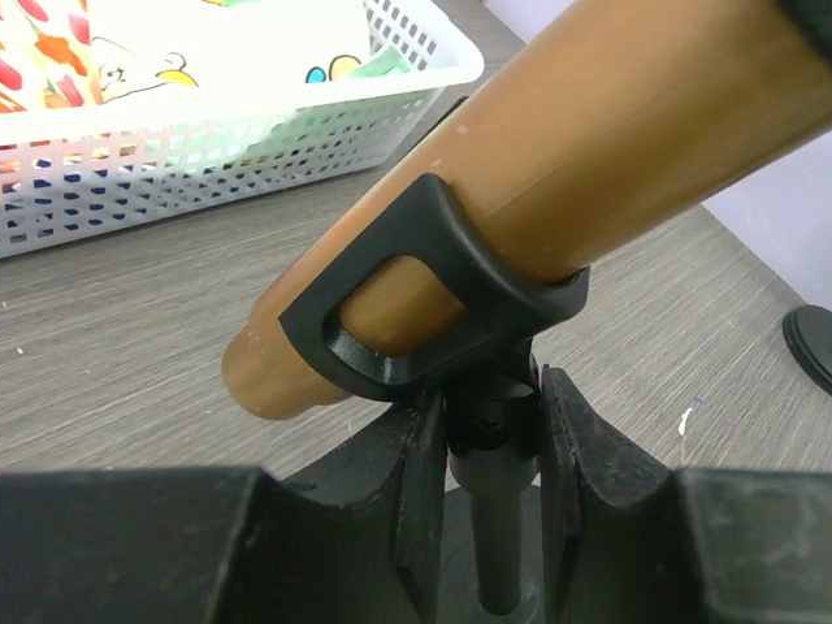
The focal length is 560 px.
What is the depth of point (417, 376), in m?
0.111
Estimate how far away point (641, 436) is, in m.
0.369
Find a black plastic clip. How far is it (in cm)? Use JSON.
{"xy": [421, 230], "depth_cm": 8.9}
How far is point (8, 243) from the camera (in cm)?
25.2
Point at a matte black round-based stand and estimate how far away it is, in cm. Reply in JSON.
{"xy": [831, 350], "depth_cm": 51.1}
